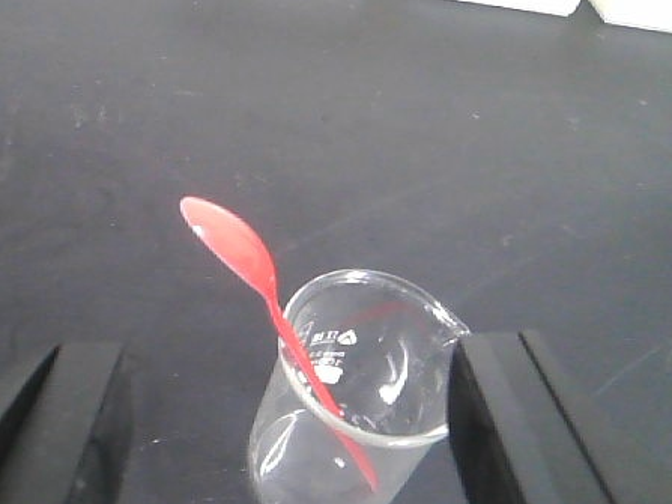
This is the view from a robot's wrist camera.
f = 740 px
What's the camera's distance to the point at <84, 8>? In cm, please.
Approximately 40.2 cm.
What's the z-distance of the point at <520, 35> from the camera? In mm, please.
That's 509 mm.
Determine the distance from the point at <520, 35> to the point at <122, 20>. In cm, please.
They're about 26.9 cm apart.
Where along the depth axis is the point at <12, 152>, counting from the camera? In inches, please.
The depth is 12.5 in.
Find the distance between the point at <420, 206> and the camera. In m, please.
Its depth is about 0.364 m.
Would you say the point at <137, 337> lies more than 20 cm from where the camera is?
yes
